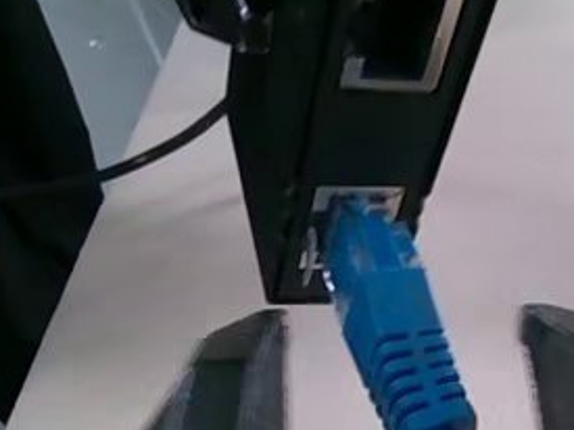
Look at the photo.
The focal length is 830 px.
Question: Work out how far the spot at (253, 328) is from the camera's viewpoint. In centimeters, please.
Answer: 9.2

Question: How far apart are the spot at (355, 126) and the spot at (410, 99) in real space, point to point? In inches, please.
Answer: 0.3

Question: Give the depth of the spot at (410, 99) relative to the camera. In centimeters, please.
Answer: 10.4

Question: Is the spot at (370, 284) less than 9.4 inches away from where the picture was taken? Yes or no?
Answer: yes

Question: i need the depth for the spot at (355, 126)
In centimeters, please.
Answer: 10.6

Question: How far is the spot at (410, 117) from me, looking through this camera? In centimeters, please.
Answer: 10.6

